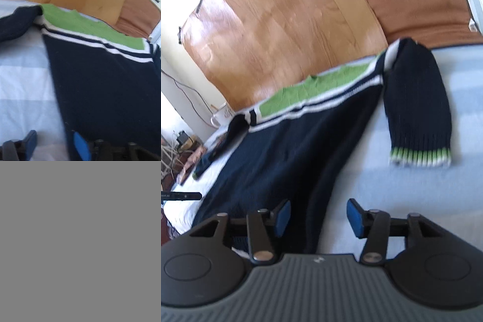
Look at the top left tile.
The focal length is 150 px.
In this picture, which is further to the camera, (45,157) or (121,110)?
(121,110)

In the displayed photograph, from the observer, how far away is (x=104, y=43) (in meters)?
0.40

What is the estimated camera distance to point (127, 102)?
269 millimetres

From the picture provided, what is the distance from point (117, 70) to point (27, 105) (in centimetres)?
21.4

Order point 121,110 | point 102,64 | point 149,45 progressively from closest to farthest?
point 121,110 → point 102,64 → point 149,45

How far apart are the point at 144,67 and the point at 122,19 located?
0.38 metres

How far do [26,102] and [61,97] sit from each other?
0.05 metres

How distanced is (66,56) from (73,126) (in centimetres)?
14.4

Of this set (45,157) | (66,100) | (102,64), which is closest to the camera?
(45,157)

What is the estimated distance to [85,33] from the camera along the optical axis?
1.286 feet

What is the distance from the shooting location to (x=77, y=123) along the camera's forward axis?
0.643 feet

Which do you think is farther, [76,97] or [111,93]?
[111,93]

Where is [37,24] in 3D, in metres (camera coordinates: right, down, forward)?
(-0.099, -0.139, 0.326)

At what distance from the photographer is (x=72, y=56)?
29.3cm

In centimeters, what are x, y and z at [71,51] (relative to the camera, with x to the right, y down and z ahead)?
(-1.8, -6.1, 30.2)

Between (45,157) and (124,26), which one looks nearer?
(45,157)

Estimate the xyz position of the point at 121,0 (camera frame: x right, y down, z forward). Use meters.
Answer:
(0.205, -0.380, 0.599)

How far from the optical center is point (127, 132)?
221 mm

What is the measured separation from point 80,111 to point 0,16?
0.31 metres

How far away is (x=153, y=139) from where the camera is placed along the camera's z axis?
0.24 m

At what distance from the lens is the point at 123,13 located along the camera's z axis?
65.6 centimetres

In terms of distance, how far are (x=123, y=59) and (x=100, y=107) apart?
7.76 inches

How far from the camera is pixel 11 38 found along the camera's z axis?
9.02 inches
